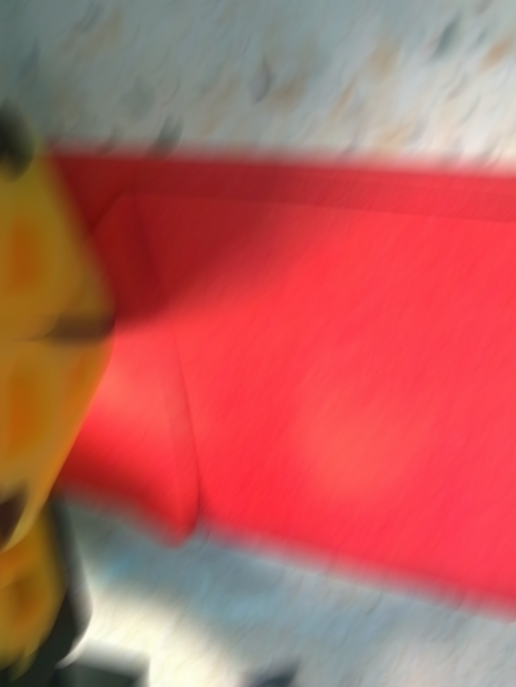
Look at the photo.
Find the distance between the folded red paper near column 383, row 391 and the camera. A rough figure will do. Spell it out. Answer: eight centimetres
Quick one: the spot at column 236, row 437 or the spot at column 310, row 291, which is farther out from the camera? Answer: the spot at column 236, row 437
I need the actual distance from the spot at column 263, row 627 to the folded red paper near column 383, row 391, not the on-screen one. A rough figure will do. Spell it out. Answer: twelve centimetres
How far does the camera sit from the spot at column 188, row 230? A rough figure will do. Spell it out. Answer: seven centimetres
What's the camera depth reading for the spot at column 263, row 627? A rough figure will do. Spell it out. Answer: seventeen centimetres
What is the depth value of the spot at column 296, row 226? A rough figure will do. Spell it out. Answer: seven centimetres
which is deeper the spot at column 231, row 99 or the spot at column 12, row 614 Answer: the spot at column 12, row 614
